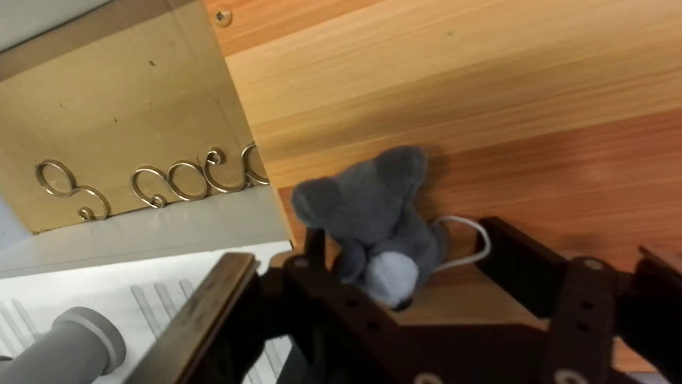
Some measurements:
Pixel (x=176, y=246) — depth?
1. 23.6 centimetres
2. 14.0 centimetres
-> 1. 23.6 centimetres
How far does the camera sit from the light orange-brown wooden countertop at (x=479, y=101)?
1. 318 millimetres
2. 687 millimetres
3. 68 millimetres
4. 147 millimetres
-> 4. 147 millimetres
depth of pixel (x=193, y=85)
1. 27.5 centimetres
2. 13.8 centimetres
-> 1. 27.5 centimetres
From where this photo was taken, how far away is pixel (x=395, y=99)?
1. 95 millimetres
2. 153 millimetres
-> 2. 153 millimetres
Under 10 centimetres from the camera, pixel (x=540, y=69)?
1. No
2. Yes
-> 1. No
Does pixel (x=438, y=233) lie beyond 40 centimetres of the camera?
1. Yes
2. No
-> 2. No
